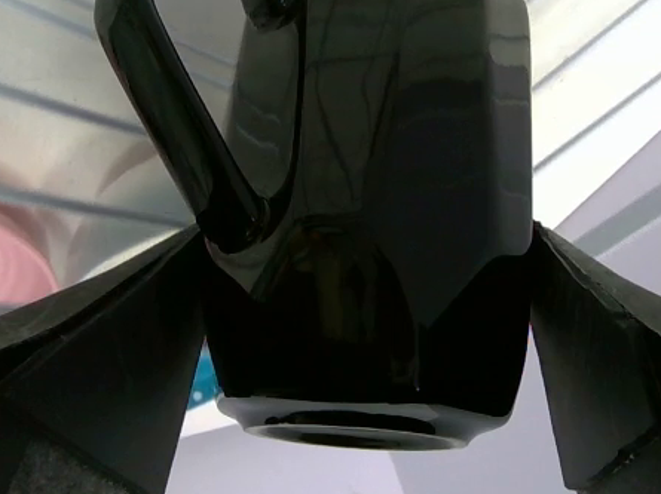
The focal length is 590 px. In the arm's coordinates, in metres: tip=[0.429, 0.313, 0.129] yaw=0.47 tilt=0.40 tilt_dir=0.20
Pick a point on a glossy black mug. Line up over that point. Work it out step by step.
Glossy black mug: at (360, 203)
Spot straight below the gripper: (370, 235)
Error right in the image ≈ -0.005 m
Error up in the image ≈ 0.042 m
Image right, in the arm's axes = (cos(yaw), sin(yaw)) = (cos(0.47), sin(0.47)) = (0.892, 0.453)
Image up, in the arm's axes = (-sin(yaw), cos(yaw)) = (-0.453, 0.892)
Move = error right × image right + error up × image up = -0.005 × (0.892, 0.453) + 0.042 × (-0.453, 0.892) = (-0.023, 0.035) m
New position = tip + move = (0.429, 0.313) + (-0.023, 0.035) = (0.406, 0.348) m
Length of the move = √((-0.023)² + 0.035²) = 0.042 m
Already lined up (within 0.02 m)? 0.042 ≥ 0.02, so no
